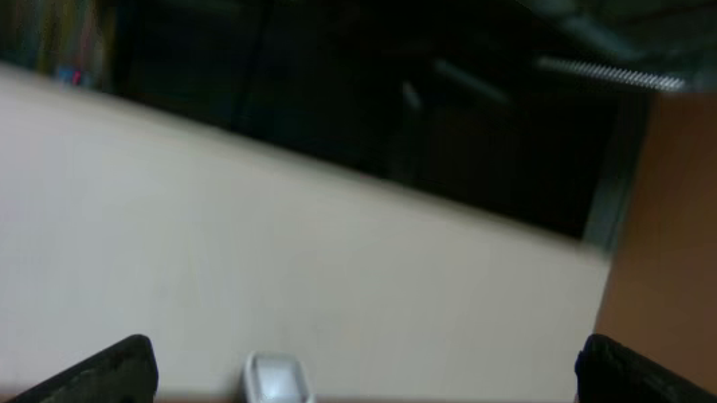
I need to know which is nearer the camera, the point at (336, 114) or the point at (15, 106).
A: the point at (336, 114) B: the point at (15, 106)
B
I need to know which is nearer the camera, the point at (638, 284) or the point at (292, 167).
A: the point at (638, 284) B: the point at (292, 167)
B
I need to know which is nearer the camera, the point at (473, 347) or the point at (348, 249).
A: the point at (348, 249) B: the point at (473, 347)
A
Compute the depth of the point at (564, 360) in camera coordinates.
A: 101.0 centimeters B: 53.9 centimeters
A
